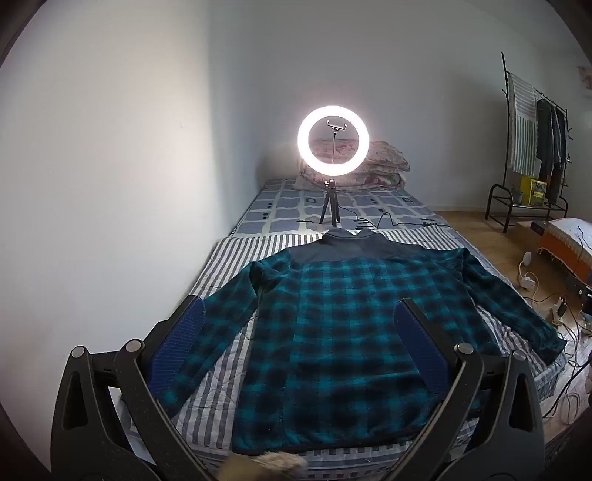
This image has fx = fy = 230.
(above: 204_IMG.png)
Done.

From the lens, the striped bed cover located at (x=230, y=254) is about 79 centimeters away.
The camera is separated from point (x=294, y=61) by 145 centimeters.
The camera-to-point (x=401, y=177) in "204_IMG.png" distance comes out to 140 centimeters.
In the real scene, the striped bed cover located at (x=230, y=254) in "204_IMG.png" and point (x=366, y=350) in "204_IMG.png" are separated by 58 centimeters, point to point.
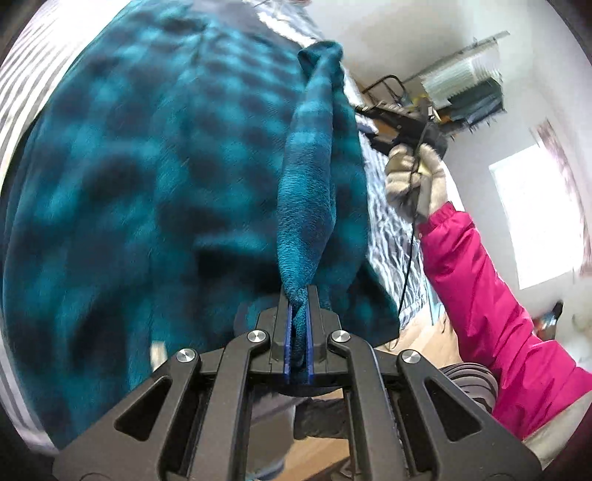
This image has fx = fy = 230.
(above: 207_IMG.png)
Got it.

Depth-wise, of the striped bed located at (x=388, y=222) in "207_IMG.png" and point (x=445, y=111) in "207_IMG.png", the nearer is the striped bed located at (x=388, y=222) in "207_IMG.png".
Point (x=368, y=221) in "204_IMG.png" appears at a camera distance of 101 centimeters.
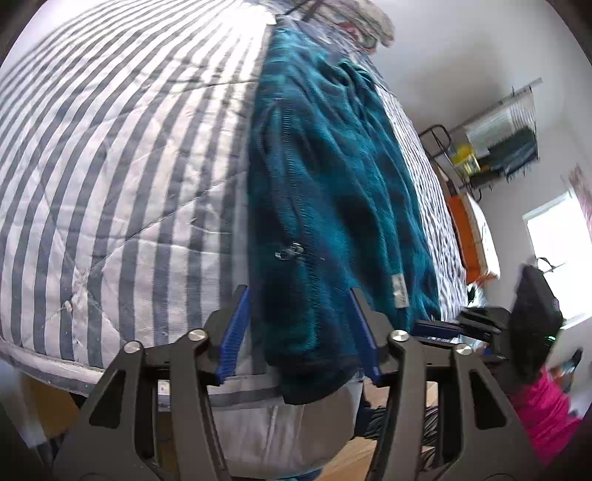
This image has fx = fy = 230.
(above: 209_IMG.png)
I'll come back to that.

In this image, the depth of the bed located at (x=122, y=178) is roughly 12 centimeters.
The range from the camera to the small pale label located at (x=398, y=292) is 19 centimeters.
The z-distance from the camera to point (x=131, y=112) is 13 centimeters.
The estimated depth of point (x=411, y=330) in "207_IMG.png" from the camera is 111 centimeters.
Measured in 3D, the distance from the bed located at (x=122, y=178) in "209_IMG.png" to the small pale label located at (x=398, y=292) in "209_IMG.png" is 24 centimeters.
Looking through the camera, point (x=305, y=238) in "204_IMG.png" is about 87 centimeters away.
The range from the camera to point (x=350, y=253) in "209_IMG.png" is 19 centimeters.
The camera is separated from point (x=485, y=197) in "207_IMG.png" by 225 centimeters.
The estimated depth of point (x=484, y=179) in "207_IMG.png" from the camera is 223 centimeters.
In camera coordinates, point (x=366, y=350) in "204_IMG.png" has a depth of 37 centimeters.
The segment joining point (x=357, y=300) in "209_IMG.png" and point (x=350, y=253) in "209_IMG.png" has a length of 9 centimeters.
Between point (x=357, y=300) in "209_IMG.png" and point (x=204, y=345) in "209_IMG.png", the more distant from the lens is point (x=357, y=300) in "209_IMG.png".
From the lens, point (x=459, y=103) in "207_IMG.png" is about 156 centimeters away.
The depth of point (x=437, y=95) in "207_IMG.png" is 159 centimeters.
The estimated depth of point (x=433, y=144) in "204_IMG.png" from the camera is 165 centimeters.
